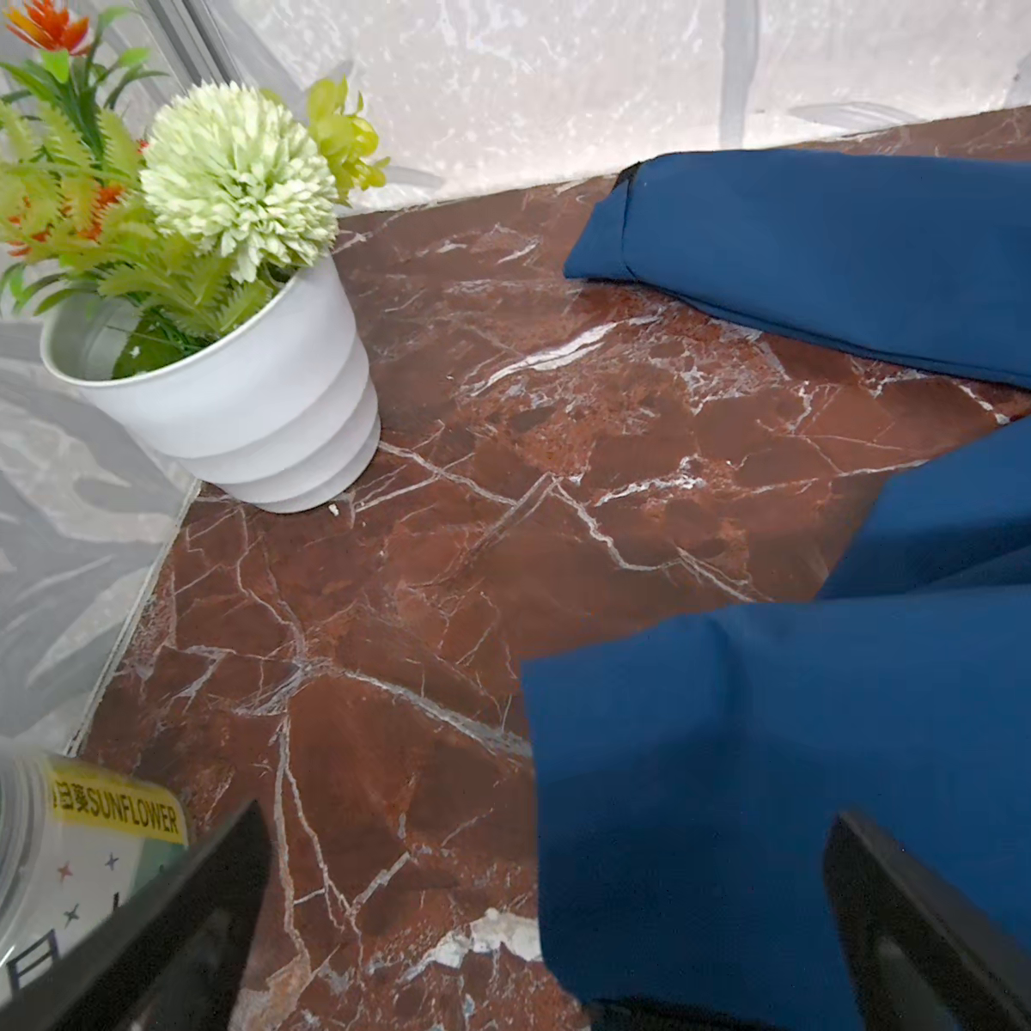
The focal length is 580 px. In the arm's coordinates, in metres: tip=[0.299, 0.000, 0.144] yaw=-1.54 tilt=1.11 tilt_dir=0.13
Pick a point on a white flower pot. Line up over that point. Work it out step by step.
White flower pot: pixel (259, 410)
Spot straight below the gripper: (614, 910)
Error right in the image ≈ -0.134 m
Error up in the image ≈ 0.170 m
Image right, in the arm's axes = (cos(yaw), sin(yaw)) = (cos(-1.54), sin(-1.54)) = (0.031, -1.000)
Image up, in the arm's axes = (-sin(yaw), cos(yaw)) = (1.000, 0.031)
Move = error right × image right + error up × image up = -0.134 × (0.031, -1.000) + 0.170 × (1.000, 0.031) = (0.166, 0.139) m
Goal = tip + move = (0.299, 0.000) + (0.166, 0.139) = (0.465, 0.139) m
Distance to move = √(0.166² + 0.139²) = 0.217 m
Lined up to begin with (within 0.02 m)? 0.217 ≥ 0.02, so no
